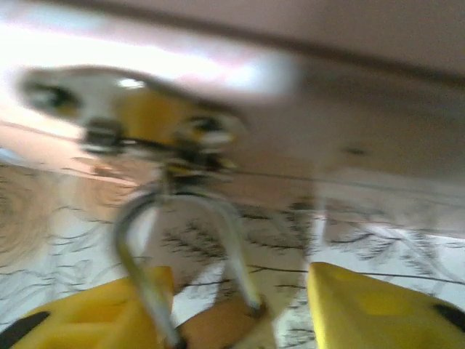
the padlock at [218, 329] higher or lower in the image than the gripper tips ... lower
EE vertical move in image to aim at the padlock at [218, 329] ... down
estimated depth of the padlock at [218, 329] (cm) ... 9.2
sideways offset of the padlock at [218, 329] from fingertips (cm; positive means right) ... -0.7
